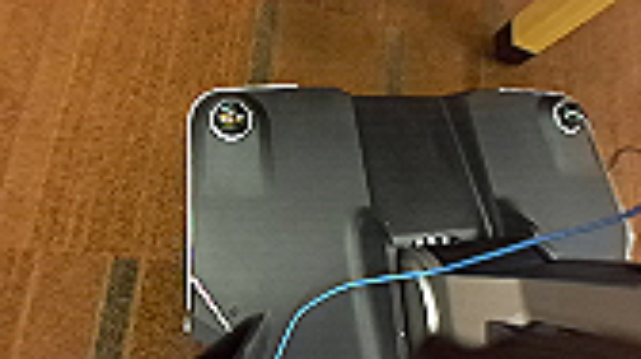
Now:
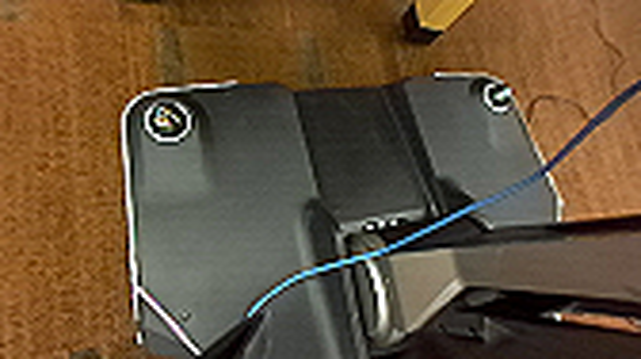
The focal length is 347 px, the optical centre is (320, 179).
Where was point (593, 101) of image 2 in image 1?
out of view
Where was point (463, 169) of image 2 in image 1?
[525, 191]
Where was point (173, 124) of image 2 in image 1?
[235, 123]
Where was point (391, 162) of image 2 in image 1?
[446, 176]
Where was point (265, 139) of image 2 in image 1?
[322, 143]
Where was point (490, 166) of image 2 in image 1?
[554, 190]
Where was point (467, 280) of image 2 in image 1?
[532, 314]
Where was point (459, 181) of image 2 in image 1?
[519, 203]
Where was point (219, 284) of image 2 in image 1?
[267, 283]
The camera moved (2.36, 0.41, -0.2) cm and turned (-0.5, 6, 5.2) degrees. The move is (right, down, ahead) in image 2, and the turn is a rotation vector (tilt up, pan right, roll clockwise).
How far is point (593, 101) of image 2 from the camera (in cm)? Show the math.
Match in image 1: out of view, so can't triangulate
Estimated depth ≈ 113.2 cm
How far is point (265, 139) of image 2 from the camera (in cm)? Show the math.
Match in image 1: (322, 143)
Lens distortion: small
Corrected for the turn = (322, 143) rotated by (0.5, -6, -5.2) degrees = (282, 141)
Shift in x = 282 − 265 = 17 px
Pixels from centre = 282 − 320 = -38 px
Depth = (focal length × move right − pixels from centre × move ahead) ÷ shift = (347 × 2.36 − (-38) × (-0.2)) ÷ 17 = (818.92 − 7.6) ÷ 17 = 811.32 ÷ 17 = 47.7 cm
